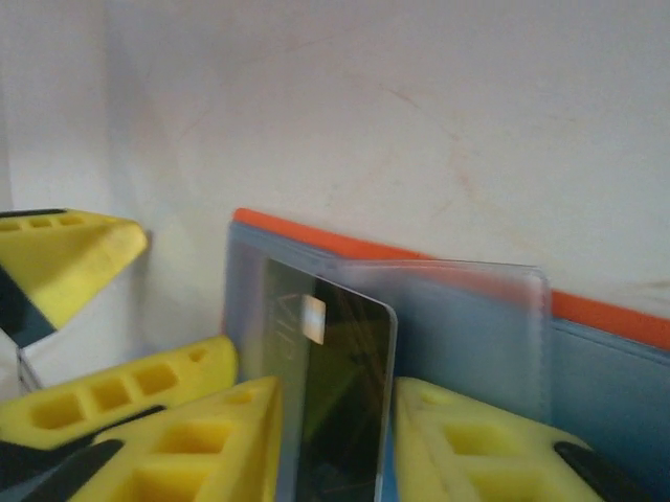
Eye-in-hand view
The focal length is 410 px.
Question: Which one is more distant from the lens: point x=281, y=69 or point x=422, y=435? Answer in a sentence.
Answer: When point x=281, y=69 and point x=422, y=435 are compared by camera distance, the farther is point x=281, y=69.

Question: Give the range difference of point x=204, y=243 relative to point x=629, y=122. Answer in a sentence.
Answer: Subtracting the depth of point x=629, y=122 from that of point x=204, y=243 gives 10.1 centimetres.

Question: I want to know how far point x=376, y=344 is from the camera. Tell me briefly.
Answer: Looking through the camera, point x=376, y=344 is about 9.9 centimetres away.

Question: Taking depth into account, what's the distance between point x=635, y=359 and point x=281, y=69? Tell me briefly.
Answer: Between point x=635, y=359 and point x=281, y=69, the distance is 11.5 centimetres.

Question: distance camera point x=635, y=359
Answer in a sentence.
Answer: The distance between the camera and point x=635, y=359 comes out to 6.6 centimetres.

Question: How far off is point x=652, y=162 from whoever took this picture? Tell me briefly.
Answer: The z-distance from the camera to point x=652, y=162 is 6.4 centimetres.

